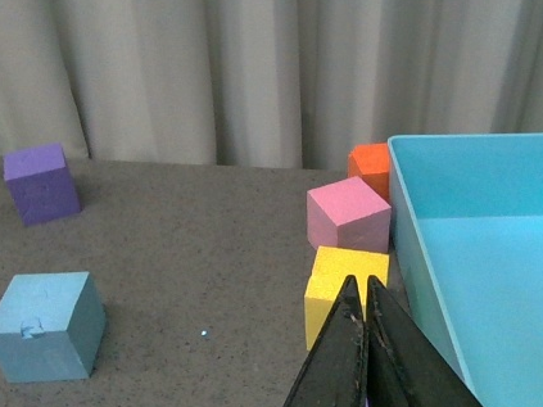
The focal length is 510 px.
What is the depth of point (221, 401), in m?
0.374
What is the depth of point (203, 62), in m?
0.604
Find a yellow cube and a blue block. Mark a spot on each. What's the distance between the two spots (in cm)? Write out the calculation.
Yellow cube: at (335, 263), depth ≈ 40.4 cm
Blue block: at (44, 329), depth ≈ 35.6 cm
Offset across the image ≈ 21.0 cm
Depth offset = 40.4 - 35.6 = 4.8 cm
Total distance = √(offset across the image² + depth offset²) = √(21.0² + 4.8²) = 21.5 cm
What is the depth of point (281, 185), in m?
0.616
